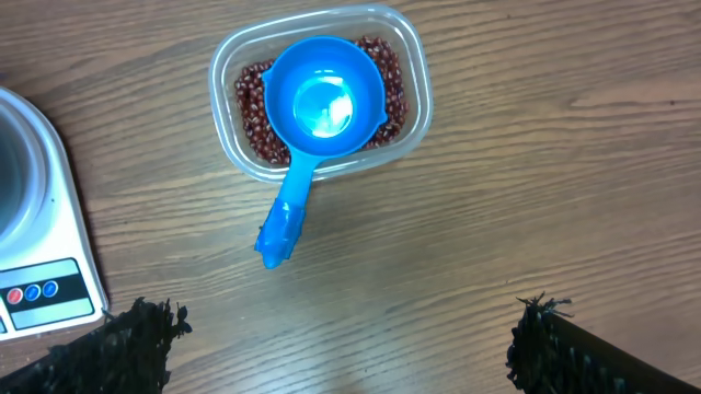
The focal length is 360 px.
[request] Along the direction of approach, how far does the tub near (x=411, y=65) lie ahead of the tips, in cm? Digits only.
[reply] 21.6
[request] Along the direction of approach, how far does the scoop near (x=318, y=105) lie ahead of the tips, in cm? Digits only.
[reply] 23.0
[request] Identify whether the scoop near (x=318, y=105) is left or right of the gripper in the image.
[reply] left
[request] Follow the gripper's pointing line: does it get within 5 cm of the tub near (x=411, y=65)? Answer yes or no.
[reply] No
